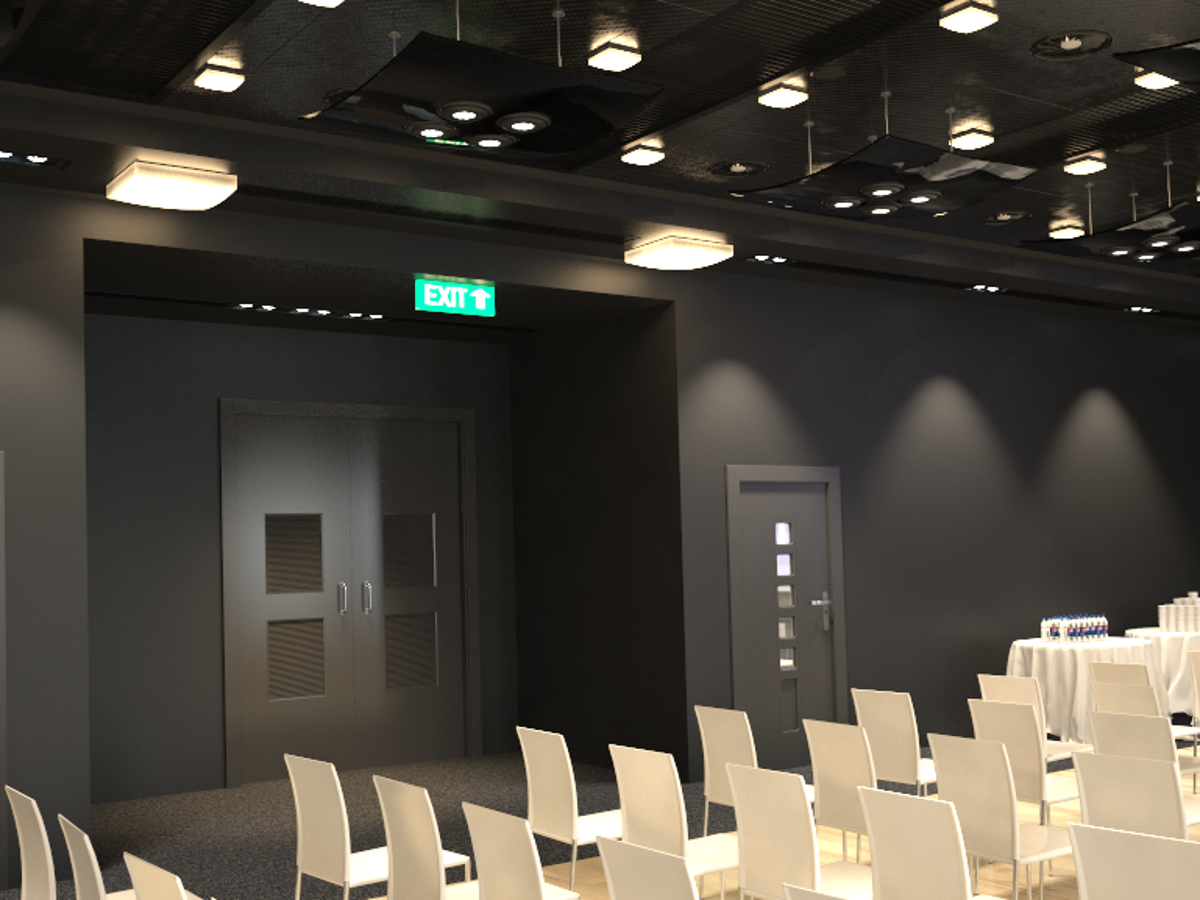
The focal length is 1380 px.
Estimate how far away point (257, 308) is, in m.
9.267
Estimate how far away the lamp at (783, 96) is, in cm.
638.6
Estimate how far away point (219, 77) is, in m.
5.915
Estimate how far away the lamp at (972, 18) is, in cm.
549.9
